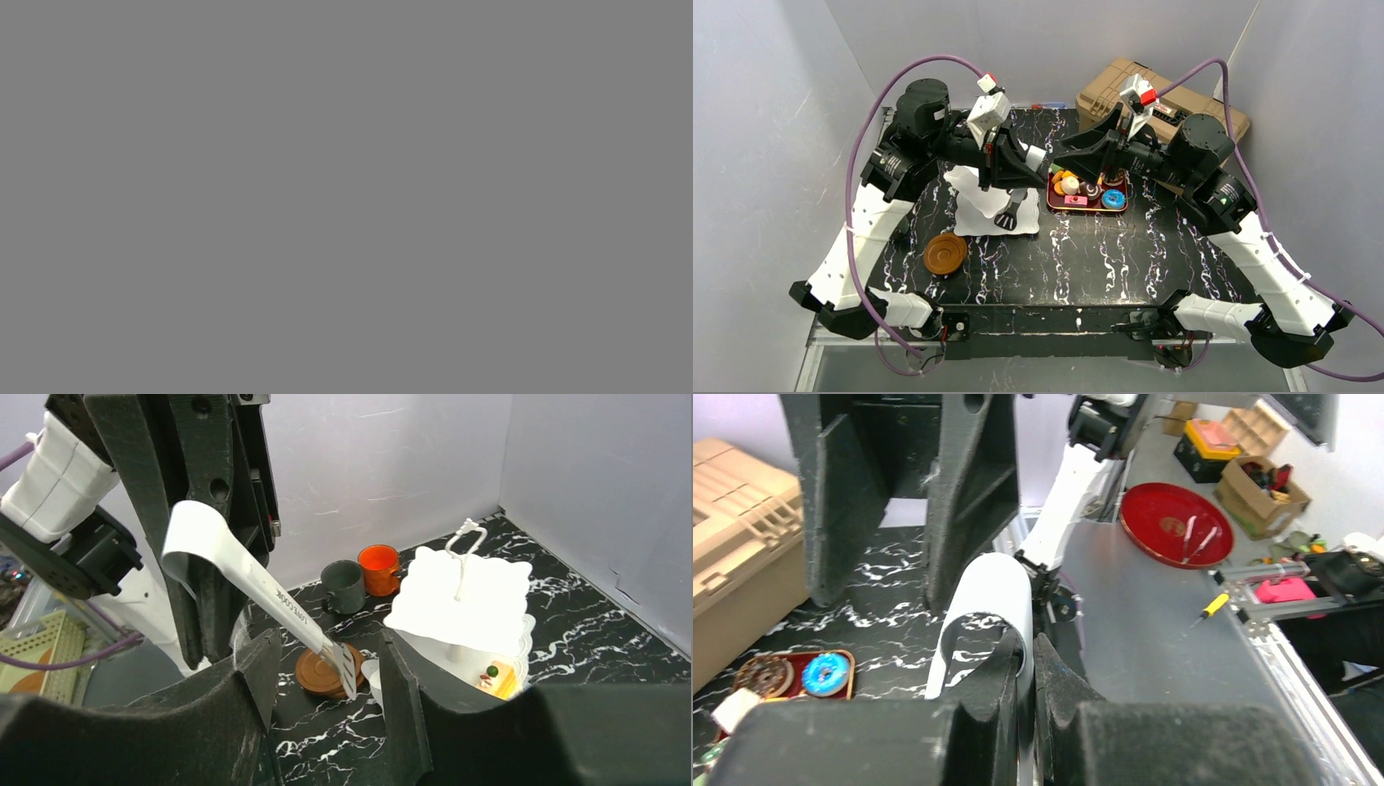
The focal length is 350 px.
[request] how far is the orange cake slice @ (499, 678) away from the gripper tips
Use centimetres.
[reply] 36.8 centimeters
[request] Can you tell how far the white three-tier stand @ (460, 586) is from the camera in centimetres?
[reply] 43.5 centimeters
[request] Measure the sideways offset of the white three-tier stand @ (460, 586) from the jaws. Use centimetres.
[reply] 15.2 centimeters to the right
